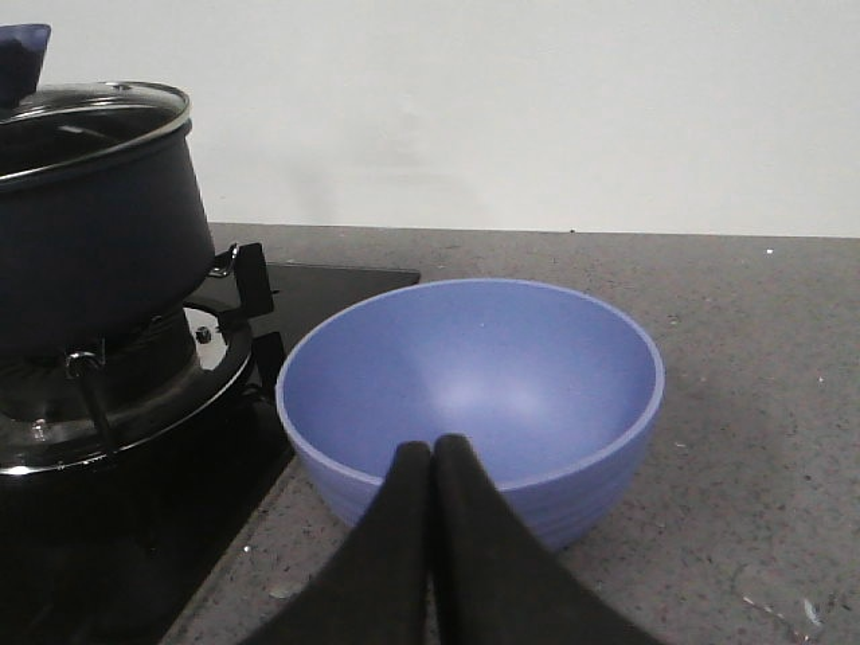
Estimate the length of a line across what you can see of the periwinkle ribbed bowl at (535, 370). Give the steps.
Real size ≈ 13.7 cm
Edge pixels: (279, 382), (649, 429)
Size in the image = √((649 − 279)² + (429 − 382)²) = 373 px
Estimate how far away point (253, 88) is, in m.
0.58
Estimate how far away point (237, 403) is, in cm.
36.9
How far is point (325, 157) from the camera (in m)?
0.60
